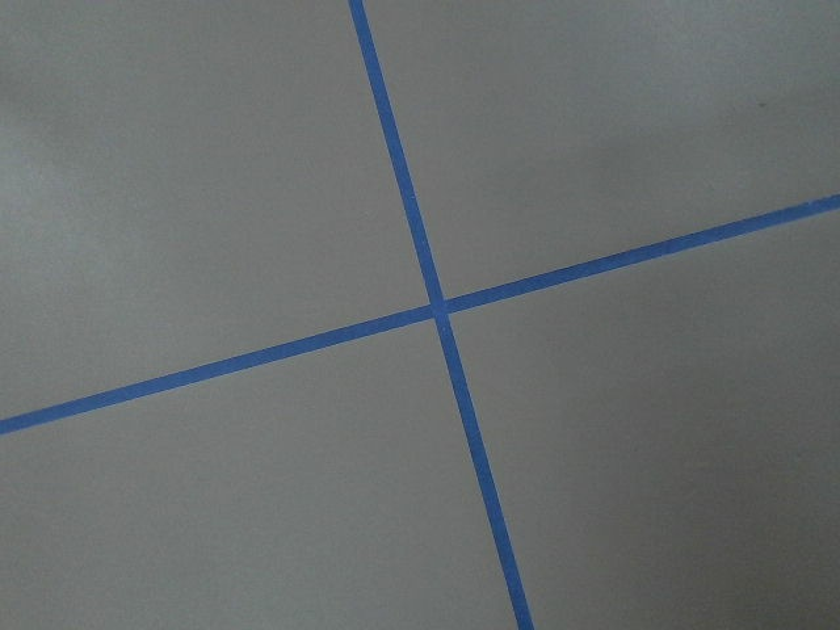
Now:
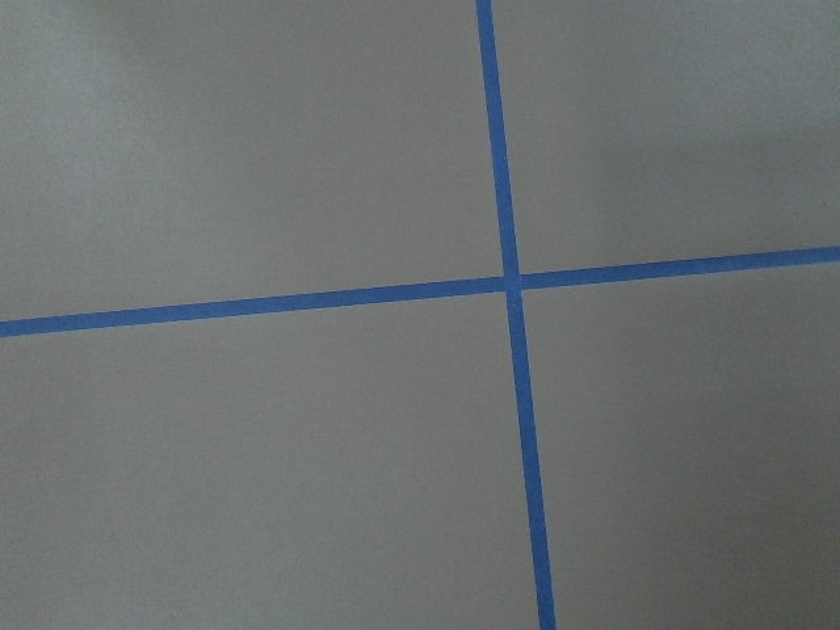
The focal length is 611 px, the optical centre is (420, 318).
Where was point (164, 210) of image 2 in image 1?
[114, 298]
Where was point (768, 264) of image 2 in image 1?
[666, 252]
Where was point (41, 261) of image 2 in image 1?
[11, 364]
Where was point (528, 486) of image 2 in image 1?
[484, 490]
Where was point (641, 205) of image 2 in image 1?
[542, 219]
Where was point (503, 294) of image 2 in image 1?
[432, 321]
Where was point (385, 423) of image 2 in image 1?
[345, 456]
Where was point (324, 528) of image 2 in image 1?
[307, 561]
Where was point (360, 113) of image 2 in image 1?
[276, 179]
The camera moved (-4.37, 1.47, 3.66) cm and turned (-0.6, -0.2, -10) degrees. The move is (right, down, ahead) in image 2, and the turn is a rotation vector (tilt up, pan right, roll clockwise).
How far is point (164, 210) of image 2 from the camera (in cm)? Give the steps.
In image 1: (114, 298)
Lens distortion: small
Without the rotation = (114, 298) rotated by (0.6, 0.2, 10) degrees = (125, 239)
Disparity in x = 125 - 164 = -39 px
Pixels from centre = 125 - 420 = -295 px
Depth = (focal length * move right - pixels from centre * move ahead) / disparity = (611 * (-4.37) - (-295) * 3.66) / (-39) = (-2670.07 - (-1079.7)) / (-39) = -1590.37 / (-39) = 40.8 cm
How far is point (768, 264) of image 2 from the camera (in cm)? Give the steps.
In image 1: (666, 252)
Lens distortion: small
Without the rotation = (666, 252) rotated by (0.6, 0.2, 10) degrees = (677, 289)
Disparity in x = 677 - 768 = -91 px
Pixels from centre = 677 - 420 = 257 px
Depth = (focal length * move right - pixels from centre * move ahead) / disparity = (611 * (-4.37) - 257 * 3.66) / (-91) = (-2670.07 - 940.62) / (-91) = -3610.69 / (-91) = 39.7 cm
